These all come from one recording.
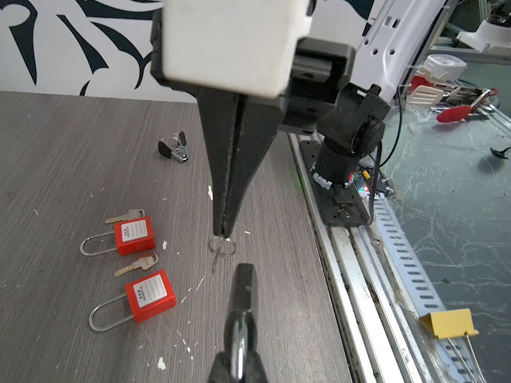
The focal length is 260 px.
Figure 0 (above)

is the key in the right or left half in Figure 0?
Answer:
left
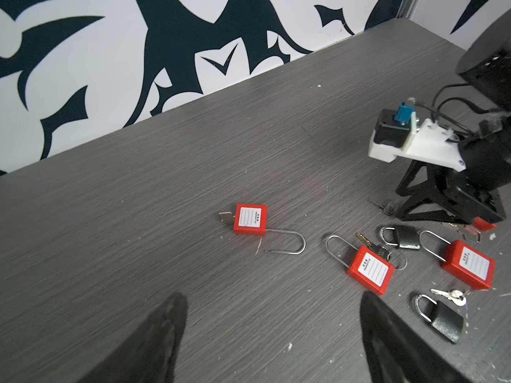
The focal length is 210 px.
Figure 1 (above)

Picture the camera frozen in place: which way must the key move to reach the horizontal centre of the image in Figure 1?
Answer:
left
